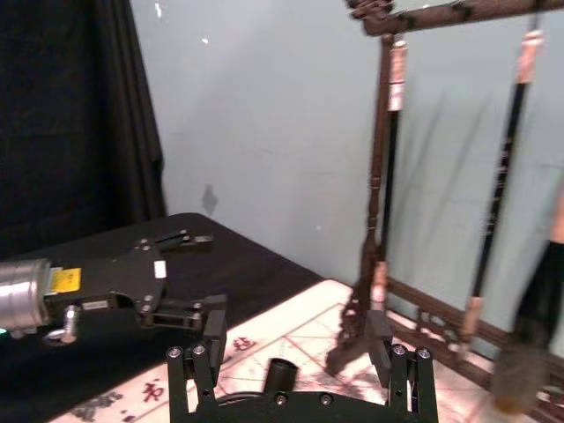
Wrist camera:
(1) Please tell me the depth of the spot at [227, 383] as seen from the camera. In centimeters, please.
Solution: 35.7 cm.
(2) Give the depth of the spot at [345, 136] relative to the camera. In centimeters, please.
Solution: 46.4 cm.
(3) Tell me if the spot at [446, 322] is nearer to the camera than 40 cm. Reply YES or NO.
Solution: YES.
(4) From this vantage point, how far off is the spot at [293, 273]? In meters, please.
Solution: 0.557 m.
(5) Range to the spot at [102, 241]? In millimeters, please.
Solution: 684 mm.
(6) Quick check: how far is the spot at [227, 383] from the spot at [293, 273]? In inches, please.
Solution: 9.0 in.
